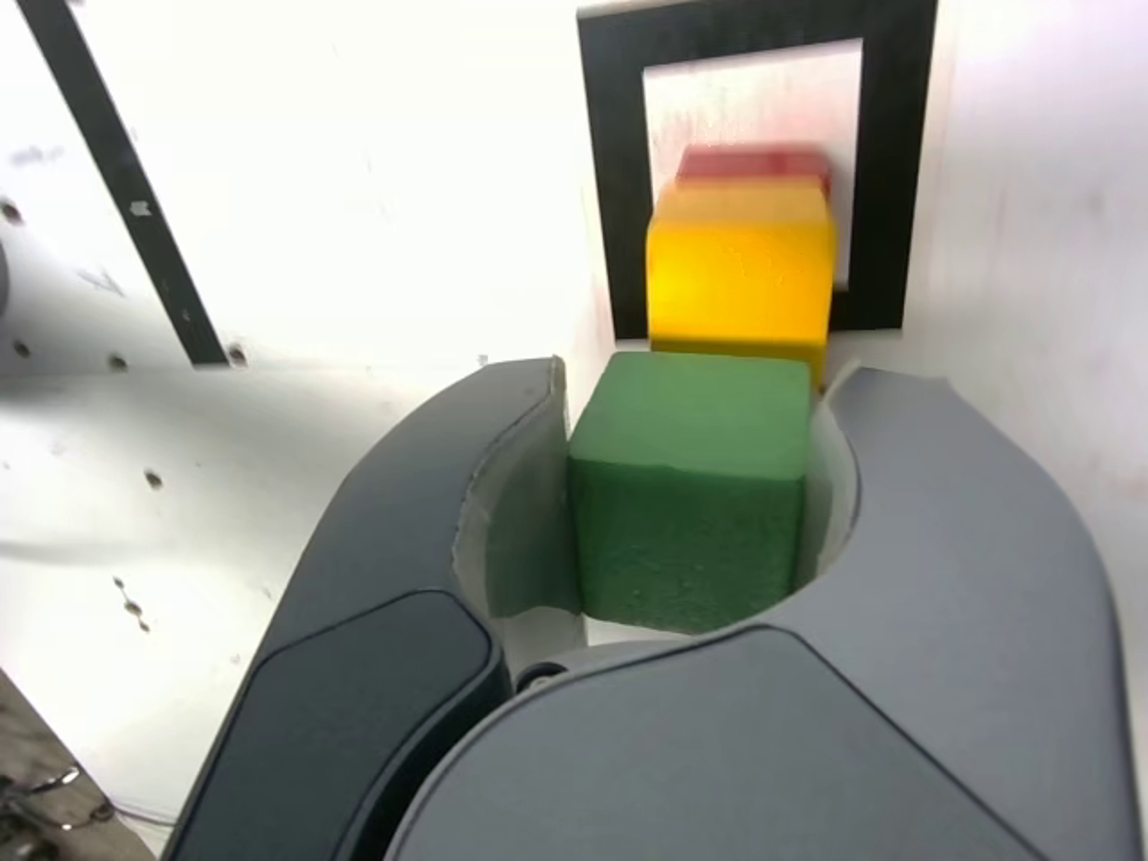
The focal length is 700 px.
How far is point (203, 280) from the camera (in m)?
0.281
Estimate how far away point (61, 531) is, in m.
0.393
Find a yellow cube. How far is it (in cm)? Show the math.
Position in the image: (739, 250)
Edges: (648, 280), (831, 280)
Apparent size = 831 - 648 = 183 px
Physical size: about 3.9 cm
Distance = focal length * physical size / apparent size = 700 * 3.9 / 183 = 14.9 cm
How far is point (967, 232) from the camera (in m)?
0.212
